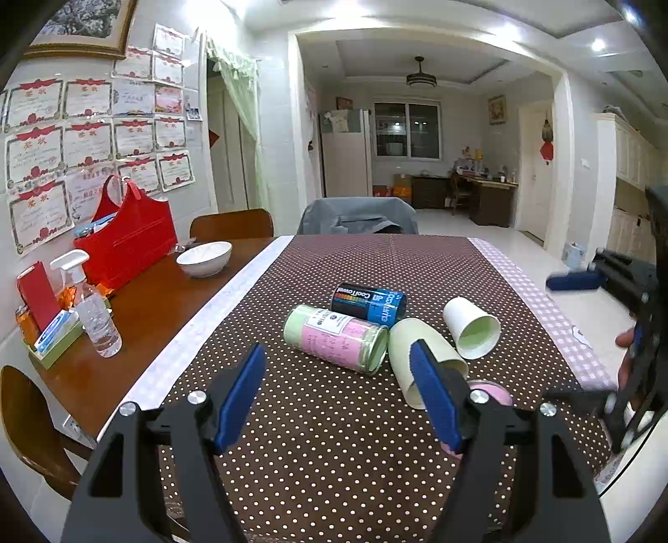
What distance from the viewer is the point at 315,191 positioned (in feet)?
9.64

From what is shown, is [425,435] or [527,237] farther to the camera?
[527,237]

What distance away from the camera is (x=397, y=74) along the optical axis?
131.88 inches

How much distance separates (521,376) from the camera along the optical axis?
271 mm

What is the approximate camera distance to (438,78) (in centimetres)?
326.9

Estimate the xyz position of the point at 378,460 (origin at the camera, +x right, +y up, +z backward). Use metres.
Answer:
(0.044, -0.181, -0.210)

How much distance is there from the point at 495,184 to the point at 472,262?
368.0 cm

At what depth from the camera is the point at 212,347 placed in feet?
1.23

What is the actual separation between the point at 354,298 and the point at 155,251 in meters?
0.81

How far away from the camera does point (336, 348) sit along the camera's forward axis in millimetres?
305

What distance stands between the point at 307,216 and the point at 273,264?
484 mm

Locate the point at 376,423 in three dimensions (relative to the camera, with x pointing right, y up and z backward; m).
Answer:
(0.046, -0.159, -0.250)

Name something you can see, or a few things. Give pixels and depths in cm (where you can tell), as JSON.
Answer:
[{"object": "red bag", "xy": [125, 242], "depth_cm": 63.3}, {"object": "pink-and-green labelled cup", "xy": [336, 343], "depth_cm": 30.5}, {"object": "white paper cup", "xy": [472, 328]}, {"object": "pale green cup", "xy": [403, 355]}, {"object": "blue-black cup", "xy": [370, 303], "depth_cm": 37.4}, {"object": "pink cup", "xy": [491, 393]}]

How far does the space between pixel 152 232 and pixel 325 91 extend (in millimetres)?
4213

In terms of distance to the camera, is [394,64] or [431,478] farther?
[394,64]

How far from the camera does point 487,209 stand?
11.332 feet

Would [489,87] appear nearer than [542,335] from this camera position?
No

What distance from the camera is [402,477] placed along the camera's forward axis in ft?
0.62
